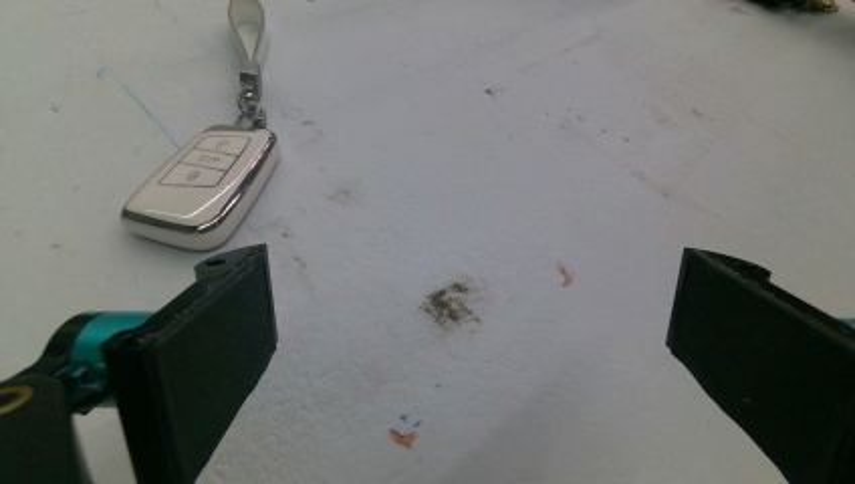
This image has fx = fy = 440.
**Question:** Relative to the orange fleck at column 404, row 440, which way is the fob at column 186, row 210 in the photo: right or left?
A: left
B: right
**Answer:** A: left

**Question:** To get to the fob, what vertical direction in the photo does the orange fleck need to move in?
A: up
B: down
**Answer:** A: up

